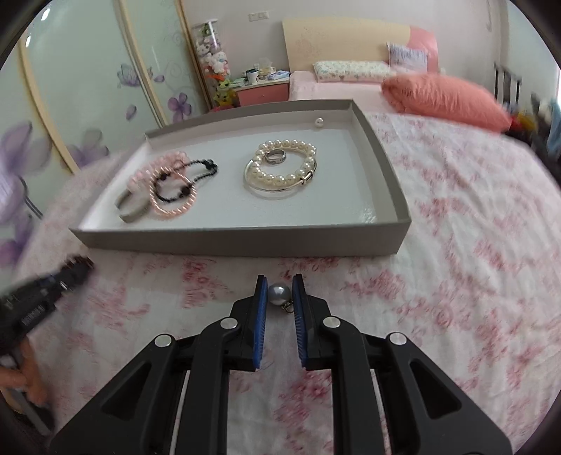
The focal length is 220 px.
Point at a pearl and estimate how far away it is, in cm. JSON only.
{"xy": [279, 294], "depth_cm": 12.1}
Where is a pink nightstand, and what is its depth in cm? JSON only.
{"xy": [275, 90], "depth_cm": 154.8}
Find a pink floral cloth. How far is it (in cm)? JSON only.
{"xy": [452, 310], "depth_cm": 9.7}
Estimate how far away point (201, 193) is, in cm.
20.3
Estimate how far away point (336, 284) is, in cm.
12.7
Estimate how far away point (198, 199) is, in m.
0.20
